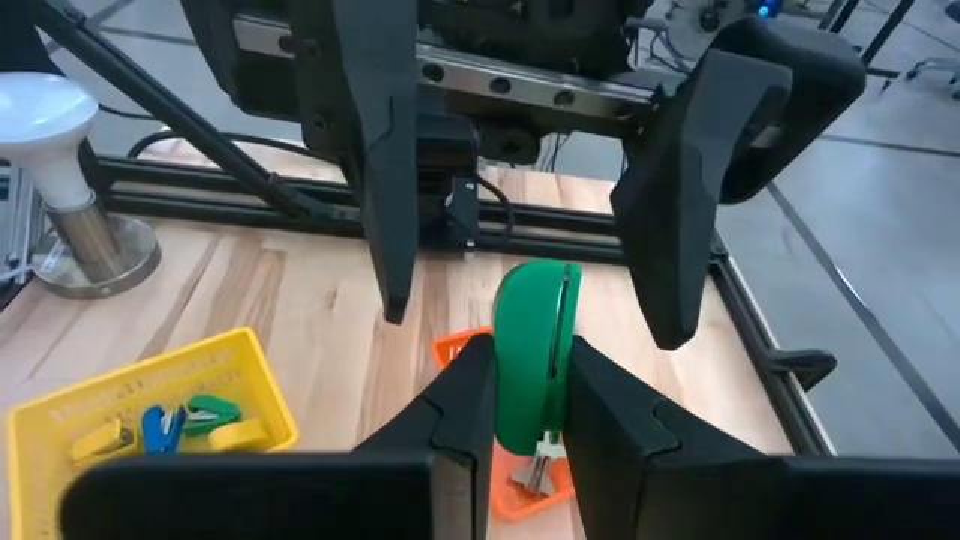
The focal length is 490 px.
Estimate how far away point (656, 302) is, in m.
0.120
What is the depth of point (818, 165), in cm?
282.5
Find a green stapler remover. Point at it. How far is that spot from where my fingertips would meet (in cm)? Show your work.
Where the fingertips would meet: pixel (527, 354), depth ≈ 10.9 cm
Green stapler remover: pixel (533, 357), depth ≈ 9.5 cm
Ahead = object depth − fingertip depth = 9.5 − 10.9 = -1.4 cm
Right of the fingertips ≈ 0.0 cm
Down from the fingertips ≈ -0.2 cm
Distance = √(ahead² + right² + down²) = √((-1.4)² + 0.0² + (-0.2)²) = 1.4 cm
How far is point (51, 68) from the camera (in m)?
0.413
